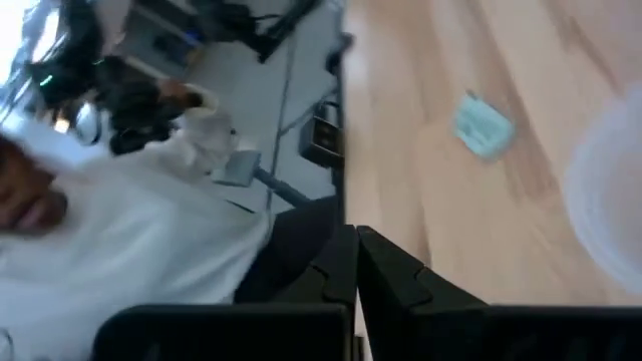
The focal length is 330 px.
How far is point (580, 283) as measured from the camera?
170 mm

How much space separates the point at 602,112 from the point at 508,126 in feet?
0.176

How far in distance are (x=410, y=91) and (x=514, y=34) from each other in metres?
0.102

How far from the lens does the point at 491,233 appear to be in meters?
0.218

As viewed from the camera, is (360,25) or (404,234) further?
(360,25)

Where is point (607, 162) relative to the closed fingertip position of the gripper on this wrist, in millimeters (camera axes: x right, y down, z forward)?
(130, -28, 49)

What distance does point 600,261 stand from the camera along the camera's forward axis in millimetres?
128

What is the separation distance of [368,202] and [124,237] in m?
0.491

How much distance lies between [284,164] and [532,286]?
6.214ft

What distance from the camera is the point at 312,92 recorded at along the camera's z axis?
230.6cm

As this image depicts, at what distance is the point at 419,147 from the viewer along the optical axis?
296 mm

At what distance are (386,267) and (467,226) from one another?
0.598ft

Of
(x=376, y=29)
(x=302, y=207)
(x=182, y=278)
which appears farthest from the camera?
(x=302, y=207)

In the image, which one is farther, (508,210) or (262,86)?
(262,86)

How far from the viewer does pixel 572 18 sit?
22.8cm

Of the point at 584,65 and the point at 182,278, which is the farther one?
the point at 182,278

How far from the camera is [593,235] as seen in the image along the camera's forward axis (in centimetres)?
13.5

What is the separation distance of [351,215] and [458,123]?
13.6 cm

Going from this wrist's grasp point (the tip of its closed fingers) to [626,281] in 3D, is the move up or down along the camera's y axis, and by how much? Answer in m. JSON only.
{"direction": "down", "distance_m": 0.019}

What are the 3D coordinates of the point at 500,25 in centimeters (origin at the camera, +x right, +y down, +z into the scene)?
(15.2, -13.5, 27.5)

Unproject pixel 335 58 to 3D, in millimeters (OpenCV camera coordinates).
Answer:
(19, -192, 498)

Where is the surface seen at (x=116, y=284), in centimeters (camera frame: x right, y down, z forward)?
(-35.3, 17.4, 54.9)

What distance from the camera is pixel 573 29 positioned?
224mm

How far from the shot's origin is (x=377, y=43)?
1.386 feet

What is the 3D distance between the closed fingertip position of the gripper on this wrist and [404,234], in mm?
176

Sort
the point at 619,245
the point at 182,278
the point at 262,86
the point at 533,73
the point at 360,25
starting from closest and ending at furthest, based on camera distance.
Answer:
the point at 619,245 → the point at 533,73 → the point at 360,25 → the point at 182,278 → the point at 262,86

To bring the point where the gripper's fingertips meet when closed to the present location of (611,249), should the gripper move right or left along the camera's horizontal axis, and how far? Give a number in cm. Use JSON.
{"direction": "right", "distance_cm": 11.0}
